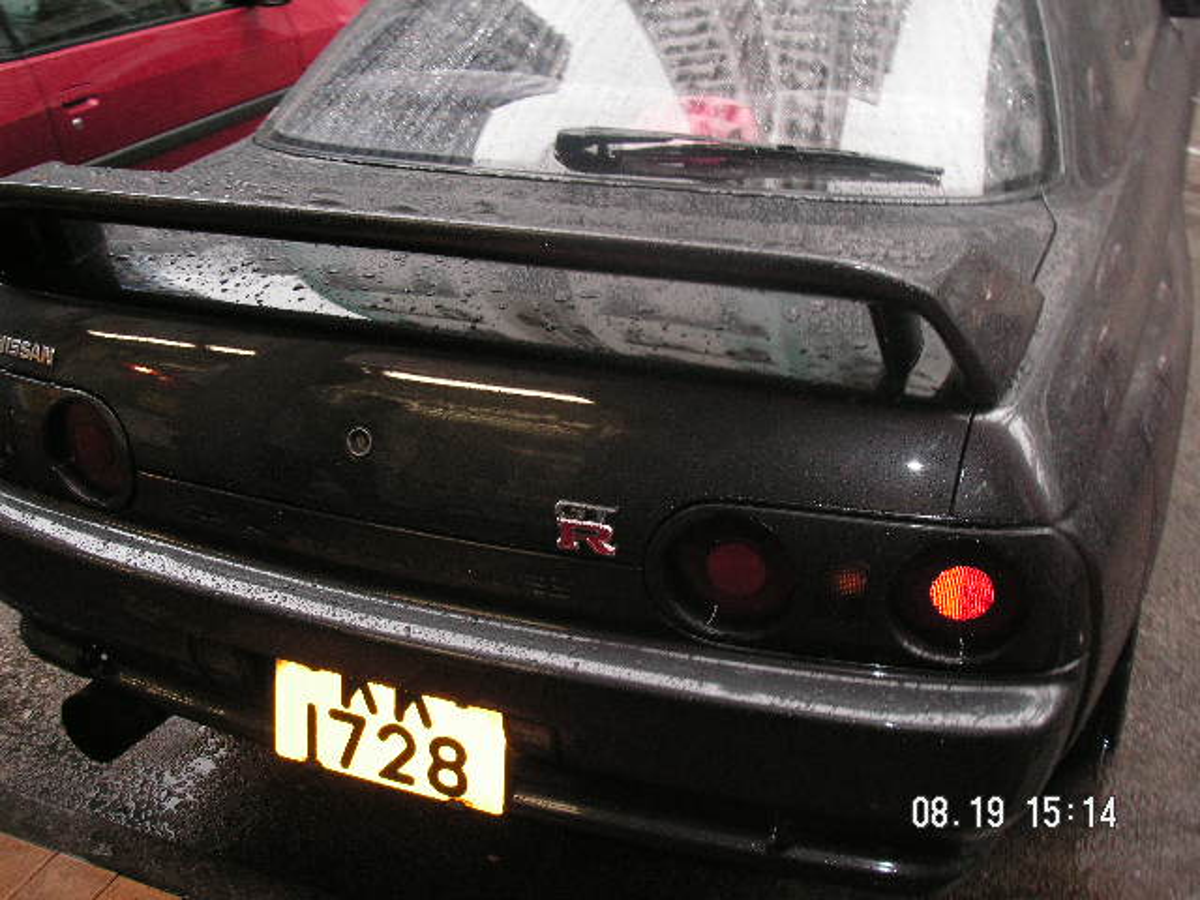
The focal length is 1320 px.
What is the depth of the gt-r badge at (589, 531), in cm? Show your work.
Endpoints: (556, 528), (614, 528)
True size ≈ 6.3 cm
Size in pixels = 614 - 556 = 58 px
Depth = focal length * true size / size in pixels = 1320 * 6.3 / 58 = 143.4 cm
